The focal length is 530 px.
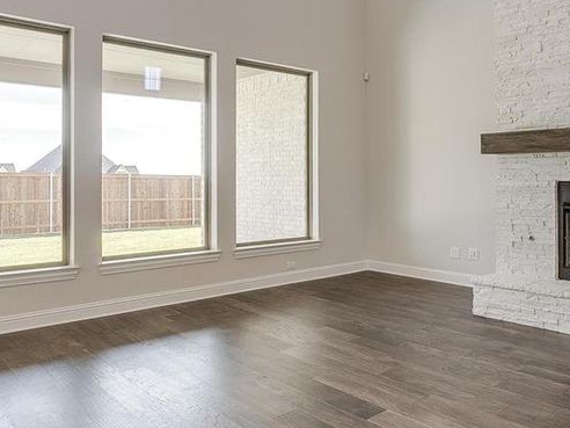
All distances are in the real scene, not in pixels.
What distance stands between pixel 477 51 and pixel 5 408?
5.11 meters

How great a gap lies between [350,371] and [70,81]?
333cm

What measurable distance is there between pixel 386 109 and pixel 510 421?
465 cm

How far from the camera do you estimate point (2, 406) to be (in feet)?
9.64

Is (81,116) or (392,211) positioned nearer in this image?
(81,116)

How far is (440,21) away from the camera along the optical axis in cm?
583

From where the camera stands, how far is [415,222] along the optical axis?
621cm

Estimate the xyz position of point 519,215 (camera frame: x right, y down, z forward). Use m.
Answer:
(2.09, 0.01, 4.55)

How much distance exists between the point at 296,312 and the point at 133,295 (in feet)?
4.82

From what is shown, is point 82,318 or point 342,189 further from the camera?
point 342,189

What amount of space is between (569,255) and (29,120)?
462 centimetres

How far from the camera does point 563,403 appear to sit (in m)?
2.64

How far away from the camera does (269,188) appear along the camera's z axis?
604cm

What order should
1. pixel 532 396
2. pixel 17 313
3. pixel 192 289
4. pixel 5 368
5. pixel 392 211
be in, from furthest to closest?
pixel 392 211, pixel 192 289, pixel 17 313, pixel 5 368, pixel 532 396

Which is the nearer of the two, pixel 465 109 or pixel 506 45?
pixel 506 45

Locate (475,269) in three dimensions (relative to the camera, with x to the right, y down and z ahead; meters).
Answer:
(2.06, 0.60, 5.57)

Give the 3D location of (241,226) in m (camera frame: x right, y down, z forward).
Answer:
(-0.44, 0.13, 5.73)

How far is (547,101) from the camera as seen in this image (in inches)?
171

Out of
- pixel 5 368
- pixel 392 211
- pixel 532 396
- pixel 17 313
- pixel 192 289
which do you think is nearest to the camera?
pixel 532 396

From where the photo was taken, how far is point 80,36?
4.59 m

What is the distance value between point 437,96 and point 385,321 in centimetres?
286

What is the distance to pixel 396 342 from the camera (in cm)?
376

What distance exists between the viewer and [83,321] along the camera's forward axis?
4590 millimetres
